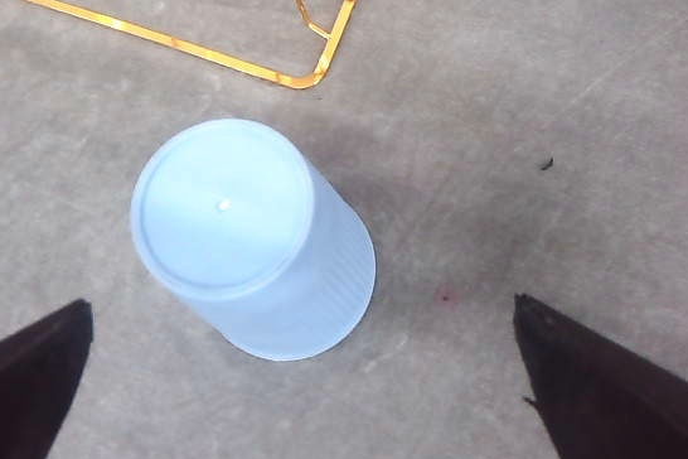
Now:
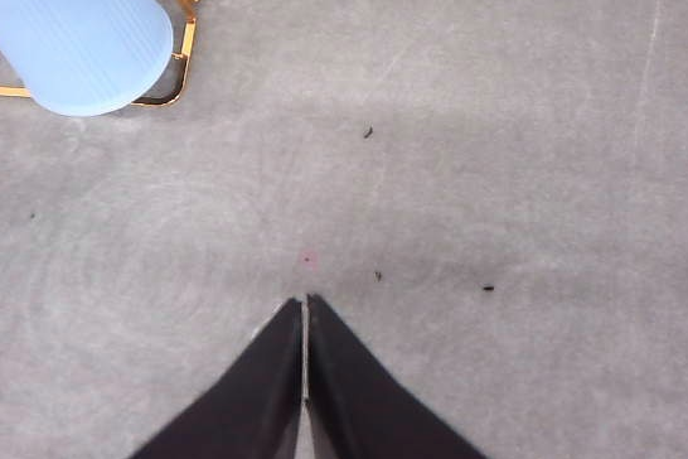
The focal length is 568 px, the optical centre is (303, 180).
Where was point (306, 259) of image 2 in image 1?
[444, 297]
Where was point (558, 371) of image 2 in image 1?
out of view
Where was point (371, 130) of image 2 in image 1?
[551, 162]
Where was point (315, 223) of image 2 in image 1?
[462, 258]
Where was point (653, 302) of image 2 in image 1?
out of view
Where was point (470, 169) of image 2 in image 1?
[668, 239]
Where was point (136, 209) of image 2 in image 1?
hidden
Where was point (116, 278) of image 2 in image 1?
hidden
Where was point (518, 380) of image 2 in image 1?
out of view
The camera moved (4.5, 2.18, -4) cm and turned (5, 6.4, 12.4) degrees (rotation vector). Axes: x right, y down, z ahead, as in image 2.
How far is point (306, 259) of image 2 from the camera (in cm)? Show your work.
Match in image 1: (444, 297)
Lens distortion: small
With the camera's turn undone = (444, 297) rotated by (-5, -6.4, -12.4) degrees = (408, 320)
Disparity in x = 408 - 306 = 102 px
Pixels from centre = 408 - 303 = 105 px
Depth = (focal length · move right - pixels from centre · move ahead) / disparity = (568 · 4.5 - 105 · (-4)) / 102 = (2556 - (-420)) / 102 = 2976 / 102 = 29.2 cm
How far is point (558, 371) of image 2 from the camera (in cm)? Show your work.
Match in image 1: out of view, so can't triangulate
Depth by eye ≈ 26.0 cm
